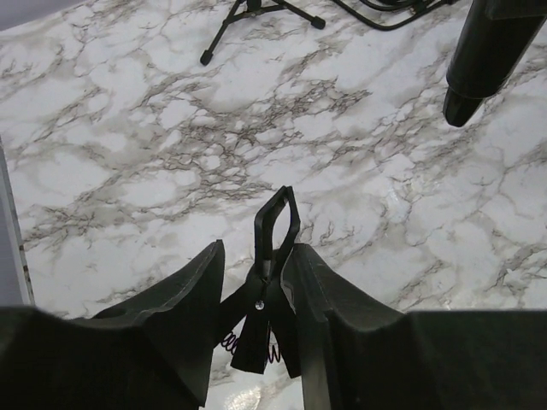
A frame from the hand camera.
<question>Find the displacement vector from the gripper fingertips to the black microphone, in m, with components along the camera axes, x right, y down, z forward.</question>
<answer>(0.109, -0.097, 0.007)</answer>
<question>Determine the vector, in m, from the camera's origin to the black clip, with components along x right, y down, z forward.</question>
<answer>(-0.006, 0.040, 0.146)</answer>
